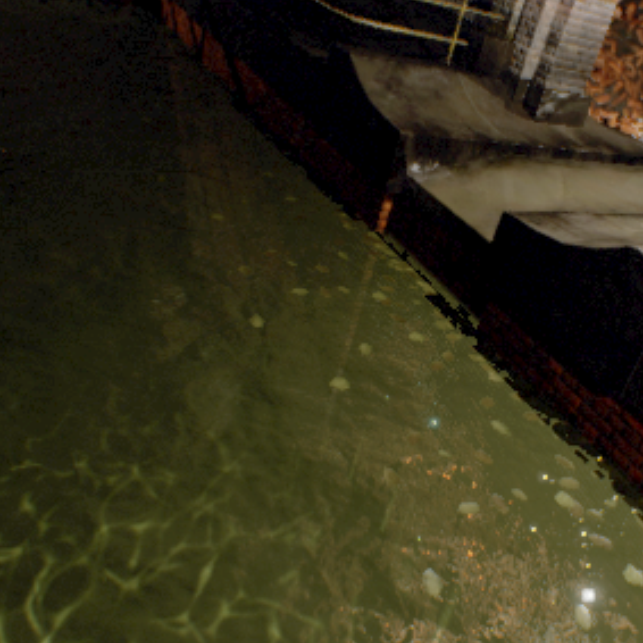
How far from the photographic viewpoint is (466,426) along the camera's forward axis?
21.0ft

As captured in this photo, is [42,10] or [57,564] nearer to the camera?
[57,564]

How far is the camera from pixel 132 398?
34.4 ft

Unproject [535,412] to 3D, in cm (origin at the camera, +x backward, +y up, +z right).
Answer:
(-561, -72, 172)

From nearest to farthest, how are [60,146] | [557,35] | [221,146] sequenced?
1. [557,35]
2. [221,146]
3. [60,146]

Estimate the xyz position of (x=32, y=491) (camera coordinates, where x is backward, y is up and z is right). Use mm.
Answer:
(-9120, -1944, -3213)

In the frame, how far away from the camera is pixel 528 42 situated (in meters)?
8.23

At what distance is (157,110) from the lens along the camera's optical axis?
1380 cm

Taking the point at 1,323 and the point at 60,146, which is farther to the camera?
the point at 60,146

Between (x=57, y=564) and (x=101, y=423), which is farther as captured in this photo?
(x=101, y=423)

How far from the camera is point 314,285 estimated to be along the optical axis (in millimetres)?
8810

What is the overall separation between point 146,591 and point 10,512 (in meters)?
1.95

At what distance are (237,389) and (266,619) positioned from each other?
3.38 m

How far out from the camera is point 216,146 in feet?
37.1

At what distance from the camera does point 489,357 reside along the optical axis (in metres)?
5.86

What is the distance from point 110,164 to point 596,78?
9.59m

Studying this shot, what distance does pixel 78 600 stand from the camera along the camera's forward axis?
802cm

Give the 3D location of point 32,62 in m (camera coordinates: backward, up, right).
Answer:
(-13.85, 4.65, -5.00)

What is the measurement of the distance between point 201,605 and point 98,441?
9.13 ft

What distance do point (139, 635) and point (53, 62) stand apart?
412 inches

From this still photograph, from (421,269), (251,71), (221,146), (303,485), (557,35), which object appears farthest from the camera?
(221,146)

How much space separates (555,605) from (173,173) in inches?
395

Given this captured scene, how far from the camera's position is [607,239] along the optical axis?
5395 mm
